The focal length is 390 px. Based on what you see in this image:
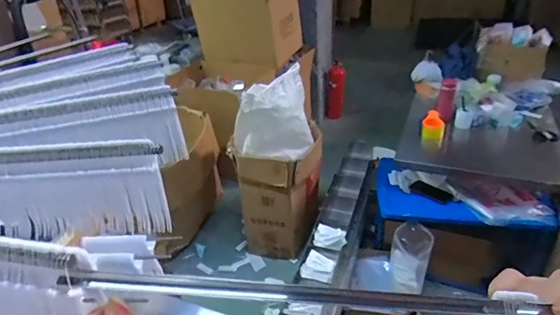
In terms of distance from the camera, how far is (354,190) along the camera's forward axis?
183.0 centimetres

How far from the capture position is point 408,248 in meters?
1.477

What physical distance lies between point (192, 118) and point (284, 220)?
795 mm

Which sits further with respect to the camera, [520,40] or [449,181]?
[520,40]

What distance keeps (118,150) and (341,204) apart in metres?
1.500

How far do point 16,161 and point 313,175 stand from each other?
5.296 feet

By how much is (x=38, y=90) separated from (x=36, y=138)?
0.074 metres

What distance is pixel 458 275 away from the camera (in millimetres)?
1648

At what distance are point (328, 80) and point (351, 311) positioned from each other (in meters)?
1.873

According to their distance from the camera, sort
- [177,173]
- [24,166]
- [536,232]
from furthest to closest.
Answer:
1. [177,173]
2. [536,232]
3. [24,166]

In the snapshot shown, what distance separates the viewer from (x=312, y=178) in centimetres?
183.0

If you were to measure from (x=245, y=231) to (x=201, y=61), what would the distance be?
1.382 m

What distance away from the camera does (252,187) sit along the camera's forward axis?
172.4 cm

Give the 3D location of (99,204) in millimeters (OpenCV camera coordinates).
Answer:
(-137, 36, 293)

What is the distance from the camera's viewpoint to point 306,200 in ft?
5.944

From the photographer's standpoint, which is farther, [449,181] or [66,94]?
[449,181]

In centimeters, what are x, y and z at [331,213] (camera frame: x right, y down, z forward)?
(22.5, 24.5, 169.4)

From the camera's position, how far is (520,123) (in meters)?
1.654

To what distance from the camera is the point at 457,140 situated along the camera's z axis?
1620 mm

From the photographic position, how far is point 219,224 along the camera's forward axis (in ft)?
6.428

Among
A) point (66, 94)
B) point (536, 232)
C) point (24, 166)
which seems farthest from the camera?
point (536, 232)

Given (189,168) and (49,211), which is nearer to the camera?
(49,211)

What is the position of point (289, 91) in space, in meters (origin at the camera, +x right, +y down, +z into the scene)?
(0.037, -0.270, 1.576)
